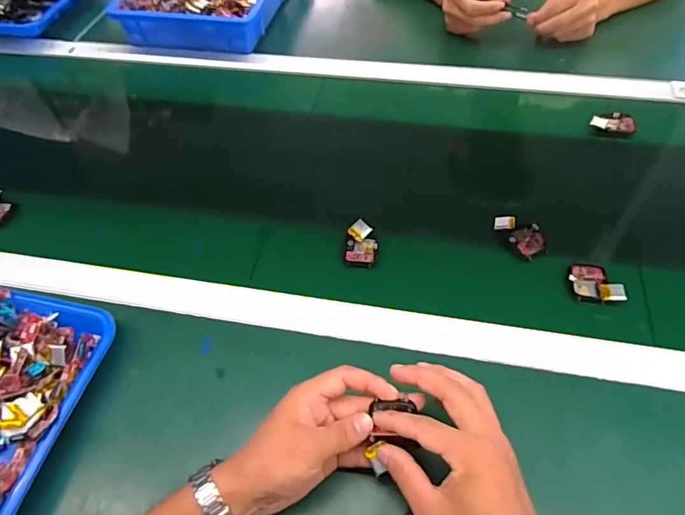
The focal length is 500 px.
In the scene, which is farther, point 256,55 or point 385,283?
point 256,55

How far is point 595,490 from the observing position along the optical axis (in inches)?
15.98

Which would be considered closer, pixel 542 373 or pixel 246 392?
pixel 542 373

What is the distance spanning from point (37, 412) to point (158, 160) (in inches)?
34.59

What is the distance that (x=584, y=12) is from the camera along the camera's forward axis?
0.72 meters

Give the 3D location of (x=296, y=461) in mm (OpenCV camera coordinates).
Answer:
(-32, 143, 353)

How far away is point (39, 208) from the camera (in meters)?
0.60

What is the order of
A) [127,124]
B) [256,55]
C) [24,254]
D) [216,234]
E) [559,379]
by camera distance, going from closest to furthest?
1. [559,379]
2. [216,234]
3. [24,254]
4. [256,55]
5. [127,124]

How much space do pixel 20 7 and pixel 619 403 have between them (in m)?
1.06

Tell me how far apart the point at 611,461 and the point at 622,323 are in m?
0.14

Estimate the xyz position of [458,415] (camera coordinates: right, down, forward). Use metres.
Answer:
(0.081, 0.111, 0.350)

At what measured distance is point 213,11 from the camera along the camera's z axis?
2.506 feet

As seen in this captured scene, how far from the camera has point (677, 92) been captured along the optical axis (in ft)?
2.24

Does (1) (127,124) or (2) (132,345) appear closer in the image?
(2) (132,345)

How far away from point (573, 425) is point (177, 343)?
375mm

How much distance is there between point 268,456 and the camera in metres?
0.35

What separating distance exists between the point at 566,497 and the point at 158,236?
0.47 meters

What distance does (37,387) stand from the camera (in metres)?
0.45

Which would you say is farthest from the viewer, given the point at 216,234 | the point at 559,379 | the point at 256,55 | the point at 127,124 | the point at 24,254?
the point at 127,124

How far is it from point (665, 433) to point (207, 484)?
0.37 metres

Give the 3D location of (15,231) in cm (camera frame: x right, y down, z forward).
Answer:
(-39.1, -3.2, 59.9)

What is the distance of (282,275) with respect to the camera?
0.54 meters

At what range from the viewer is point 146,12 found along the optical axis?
0.78 meters
